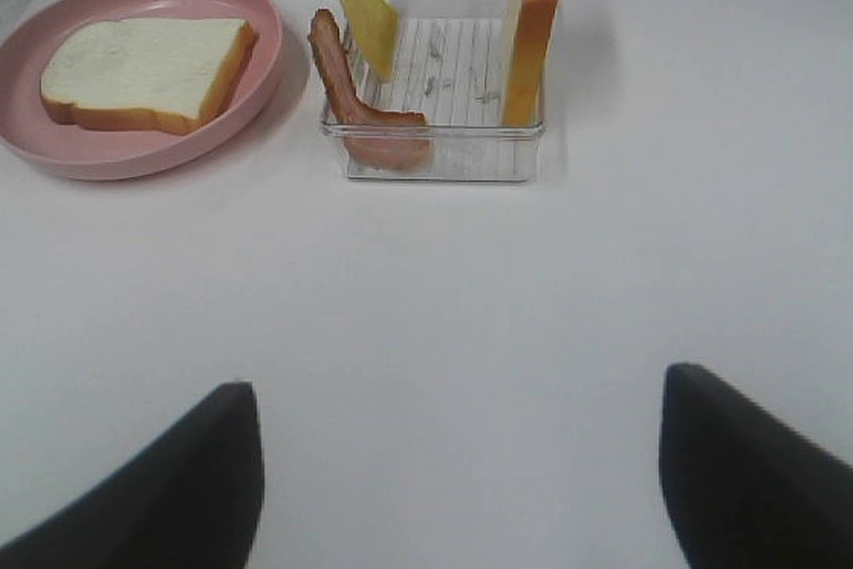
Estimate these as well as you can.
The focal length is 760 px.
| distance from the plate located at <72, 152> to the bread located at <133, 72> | 0.067 m |
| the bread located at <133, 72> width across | 0.131 m |
